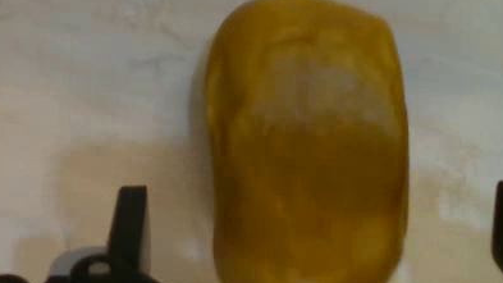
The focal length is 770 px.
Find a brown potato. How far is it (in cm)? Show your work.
Position in the image: (307, 153)
Edges: (213, 166), (408, 153)
Size in pixels = sqrt((408 - 213)**2 + (166 - 153)**2) = 195 px
Physical size ~ 5.3 cm
Depth = focal length * physical size / size in pixels = 770 * 5.3 / 195 = 20.9 cm
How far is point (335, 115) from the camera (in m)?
0.21
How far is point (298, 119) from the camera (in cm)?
20.6
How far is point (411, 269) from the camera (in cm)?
24.9
